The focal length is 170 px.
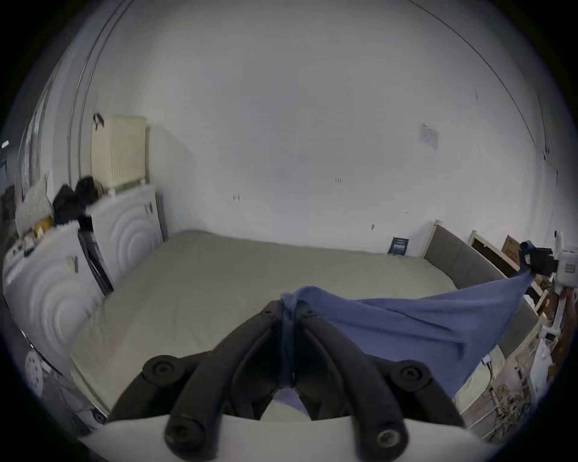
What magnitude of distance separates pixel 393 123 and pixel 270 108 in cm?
81.3

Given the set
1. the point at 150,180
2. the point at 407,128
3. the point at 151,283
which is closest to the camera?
the point at 151,283

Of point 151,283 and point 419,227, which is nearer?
point 151,283

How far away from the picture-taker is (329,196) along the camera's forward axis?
107.5 centimetres

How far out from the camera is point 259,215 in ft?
3.704

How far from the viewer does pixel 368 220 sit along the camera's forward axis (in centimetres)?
114.3

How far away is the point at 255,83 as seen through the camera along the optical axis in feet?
2.521

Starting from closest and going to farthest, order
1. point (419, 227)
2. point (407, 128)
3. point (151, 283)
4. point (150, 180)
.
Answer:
point (151, 283), point (407, 128), point (150, 180), point (419, 227)

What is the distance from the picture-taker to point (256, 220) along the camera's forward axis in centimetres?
114.5

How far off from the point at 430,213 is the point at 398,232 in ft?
1.200

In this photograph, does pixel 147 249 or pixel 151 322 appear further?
pixel 147 249

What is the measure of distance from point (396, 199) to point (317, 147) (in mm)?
679

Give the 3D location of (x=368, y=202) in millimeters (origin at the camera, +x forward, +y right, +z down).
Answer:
(1087, 543, -204)

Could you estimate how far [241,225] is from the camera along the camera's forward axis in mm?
1161

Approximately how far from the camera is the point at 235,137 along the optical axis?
91.7cm

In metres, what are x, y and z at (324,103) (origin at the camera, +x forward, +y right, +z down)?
(0.829, 0.210, -0.774)

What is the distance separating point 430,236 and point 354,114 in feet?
3.745

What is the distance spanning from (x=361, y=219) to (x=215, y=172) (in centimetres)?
104.4

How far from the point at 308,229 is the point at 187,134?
3.507 ft

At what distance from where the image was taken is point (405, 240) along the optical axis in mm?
1205

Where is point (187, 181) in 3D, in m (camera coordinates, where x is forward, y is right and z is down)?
(1.023, -0.715, -0.354)

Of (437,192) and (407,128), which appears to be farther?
(437,192)

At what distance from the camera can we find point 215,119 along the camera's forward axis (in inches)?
33.87
